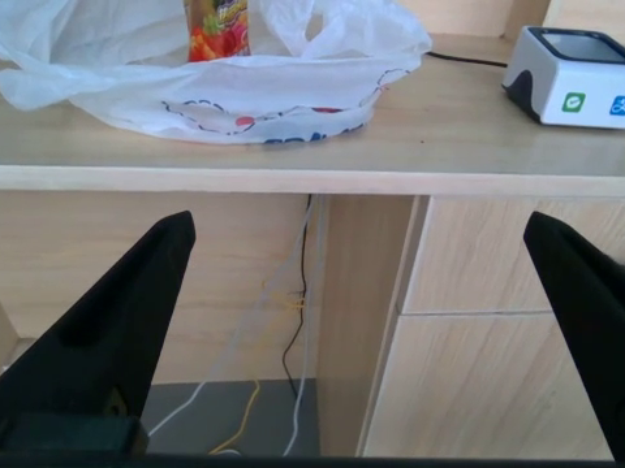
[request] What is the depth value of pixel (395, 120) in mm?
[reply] 368 millimeters.
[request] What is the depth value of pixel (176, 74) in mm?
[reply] 292 millimeters.
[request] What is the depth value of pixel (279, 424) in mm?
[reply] 1083 millimeters.
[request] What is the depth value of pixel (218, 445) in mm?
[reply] 1054 millimeters.
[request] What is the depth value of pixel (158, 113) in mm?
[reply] 314 millimeters.
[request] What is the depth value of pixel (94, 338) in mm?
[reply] 84 millimeters.
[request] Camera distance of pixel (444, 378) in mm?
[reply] 457 millimeters.
